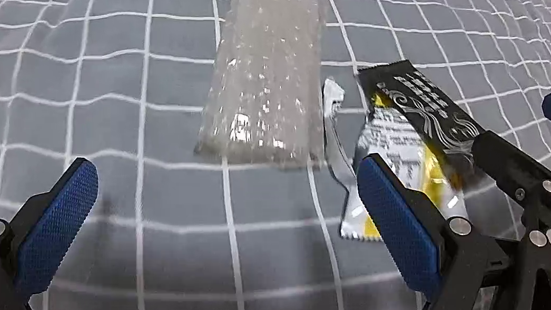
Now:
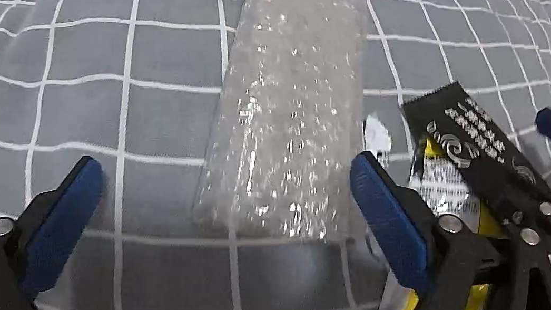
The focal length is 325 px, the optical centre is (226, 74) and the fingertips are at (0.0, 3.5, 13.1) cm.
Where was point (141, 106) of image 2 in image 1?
[157, 72]
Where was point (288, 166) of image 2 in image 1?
[263, 120]
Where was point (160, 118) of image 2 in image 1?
[171, 81]
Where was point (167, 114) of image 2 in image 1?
[176, 78]
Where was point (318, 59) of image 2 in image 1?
[286, 42]
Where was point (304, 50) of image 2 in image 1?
[276, 34]
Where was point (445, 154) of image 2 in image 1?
[393, 103]
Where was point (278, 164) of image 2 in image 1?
[255, 119]
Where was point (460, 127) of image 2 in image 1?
[407, 88]
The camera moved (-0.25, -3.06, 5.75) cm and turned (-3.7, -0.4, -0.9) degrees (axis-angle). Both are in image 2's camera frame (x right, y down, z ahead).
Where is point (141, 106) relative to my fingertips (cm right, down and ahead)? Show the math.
In image 1: (157, 72)
Lens distortion: small
Without the rotation = (157, 72) rotated by (3.7, 0.4, 0.9) degrees = (159, 50)
Disparity in y = 50 - 106 = -56 px
Pixels from centre = 50 - 74 = -24 px
Depth = (focal length · move down - pixels from centre · move ahead) / disparity = (325 · (-3.06) - (-24) · 5.75) / (-56) = (-994.5 - (-138)) / (-56) = -856.5 / (-56) = 15.3 cm
Right of the camera = (x - centre x) · depth / focal length = (141 - 226) · 15.3 / 325 = -4.0 cm
Down from the camera = (y - centre y) · depth / focal length = (106 - 74) · 15.3 / 325 = 1.5 cm
From the fingertips = (right, down, depth) - fingertips = (-4.0, 1.5, 15.3) - (0.0, 3.5, 13.1) = (-4.0, -2.0, 2.2) cm
Between the fingers? no
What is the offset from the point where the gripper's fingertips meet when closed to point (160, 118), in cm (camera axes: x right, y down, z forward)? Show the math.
In image 1: (171, 81)
Lens distortion: small
Without the rotation = (171, 81) rotated by (3.7, 0.4, 0.9) degrees = (173, 59)
Disparity in y = 59 - 118 = -59 px
Pixels from centre = 59 - 74 = -15 px
Depth = (focal length · move down - pixels from centre · move ahead) / disparity = (325 · (-3.06) - (-15) · 5.75) / (-59) = (-994.5 - (-86.25)) / (-59) = -908.25 / (-59) = 15.4 cm
Right of the camera = (x - centre x) · depth / focal length = (160 - 226) · 15.4 / 325 = -3.1 cm
Down from the camera = (y - centre y) · depth / focal length = (118 - 74) · 15.4 / 325 = 2.1 cm
From the fingertips = (right, down, depth) - fingertips = (-3.1, 2.1, 15.4) - (0.0, 3.5, 13.1) = (-3.1, -1.4, 2.3) cm
Between the fingers? no
